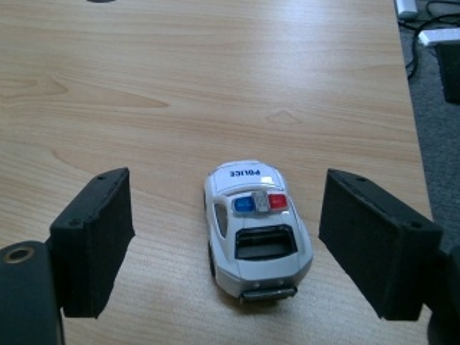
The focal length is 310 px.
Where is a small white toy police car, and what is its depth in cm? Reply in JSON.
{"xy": [259, 246], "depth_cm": 12.1}
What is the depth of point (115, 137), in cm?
18.8
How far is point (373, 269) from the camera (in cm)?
7.7
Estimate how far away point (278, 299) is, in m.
0.125
